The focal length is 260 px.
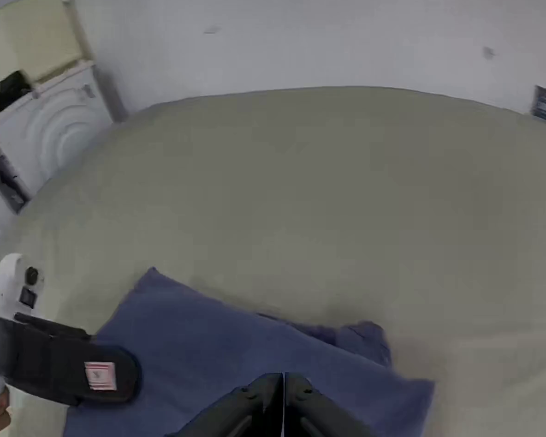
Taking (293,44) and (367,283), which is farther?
(293,44)

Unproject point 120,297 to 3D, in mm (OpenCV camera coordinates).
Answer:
(-179, 85, 263)

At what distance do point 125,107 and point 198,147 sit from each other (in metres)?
0.991

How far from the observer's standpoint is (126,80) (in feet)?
3.529

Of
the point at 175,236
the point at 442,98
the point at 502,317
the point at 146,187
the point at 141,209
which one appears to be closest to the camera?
the point at 502,317

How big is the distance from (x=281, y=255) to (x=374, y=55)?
33.13 inches

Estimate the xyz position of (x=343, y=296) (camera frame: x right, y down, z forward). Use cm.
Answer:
(6.4, 6.9, 22.2)

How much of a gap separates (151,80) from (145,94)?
9.0 centimetres

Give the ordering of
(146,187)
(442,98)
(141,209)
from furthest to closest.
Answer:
(442,98) > (146,187) > (141,209)

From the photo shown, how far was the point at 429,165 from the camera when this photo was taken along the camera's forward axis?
36.9cm

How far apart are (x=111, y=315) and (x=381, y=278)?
290 millimetres

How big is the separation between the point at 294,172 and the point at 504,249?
1.002ft

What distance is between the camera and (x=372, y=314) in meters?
0.203

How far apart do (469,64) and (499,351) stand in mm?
942

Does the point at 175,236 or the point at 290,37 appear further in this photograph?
the point at 290,37

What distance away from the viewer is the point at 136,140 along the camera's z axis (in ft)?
2.398

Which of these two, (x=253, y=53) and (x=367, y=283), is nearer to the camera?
(x=367, y=283)

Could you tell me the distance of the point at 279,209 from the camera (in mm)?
331

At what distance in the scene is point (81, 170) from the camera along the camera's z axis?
677mm

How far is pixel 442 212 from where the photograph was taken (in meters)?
0.284

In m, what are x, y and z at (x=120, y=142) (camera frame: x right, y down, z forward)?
(-0.508, -0.271, 0.772)

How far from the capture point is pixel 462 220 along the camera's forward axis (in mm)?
269

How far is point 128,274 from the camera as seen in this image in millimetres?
289
